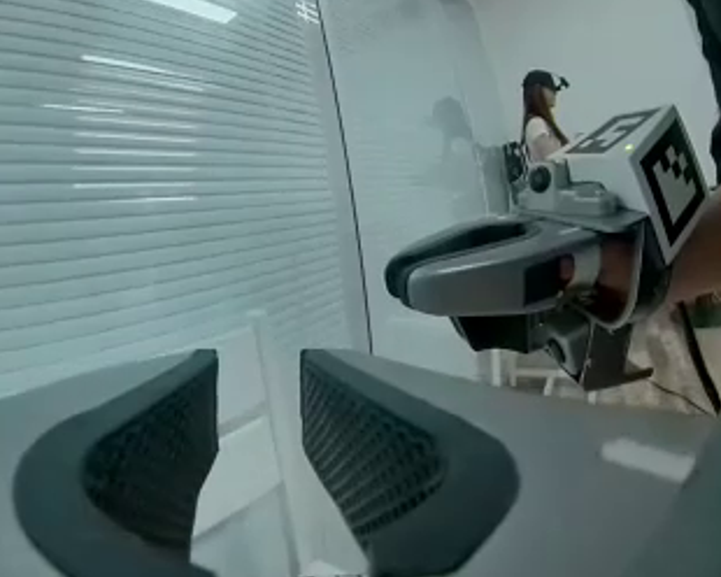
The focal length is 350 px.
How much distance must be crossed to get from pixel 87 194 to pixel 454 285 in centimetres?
38.8

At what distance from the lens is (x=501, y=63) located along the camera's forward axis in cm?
234.6

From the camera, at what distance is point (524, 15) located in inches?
85.44

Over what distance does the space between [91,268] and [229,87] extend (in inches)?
14.02

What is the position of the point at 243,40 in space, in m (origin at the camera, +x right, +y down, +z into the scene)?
(-0.185, -0.425, 0.478)

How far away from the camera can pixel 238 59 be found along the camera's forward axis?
0.475 meters

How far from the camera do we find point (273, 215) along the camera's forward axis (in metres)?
0.568

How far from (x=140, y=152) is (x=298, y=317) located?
397 millimetres

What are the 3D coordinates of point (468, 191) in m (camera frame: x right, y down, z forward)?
(0.458, -0.377, 1.451)

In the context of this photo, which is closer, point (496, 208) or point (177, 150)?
point (177, 150)

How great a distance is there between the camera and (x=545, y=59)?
7.219 feet

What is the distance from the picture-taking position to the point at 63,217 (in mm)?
291

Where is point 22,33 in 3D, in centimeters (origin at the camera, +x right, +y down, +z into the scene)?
(-37.2, -27.0, 19.9)

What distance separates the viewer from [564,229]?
19.3 cm

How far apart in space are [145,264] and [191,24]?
385 mm

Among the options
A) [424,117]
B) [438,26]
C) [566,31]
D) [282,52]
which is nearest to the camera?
[282,52]

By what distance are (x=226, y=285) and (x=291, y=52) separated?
47.9cm

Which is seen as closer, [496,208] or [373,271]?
[373,271]

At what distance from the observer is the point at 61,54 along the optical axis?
246 millimetres

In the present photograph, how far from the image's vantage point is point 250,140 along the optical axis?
51.1cm

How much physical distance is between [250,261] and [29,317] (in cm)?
32.3

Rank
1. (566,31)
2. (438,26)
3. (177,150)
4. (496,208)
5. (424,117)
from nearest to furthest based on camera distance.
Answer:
(177,150) < (424,117) < (438,26) < (496,208) < (566,31)

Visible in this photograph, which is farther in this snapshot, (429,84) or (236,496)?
(429,84)
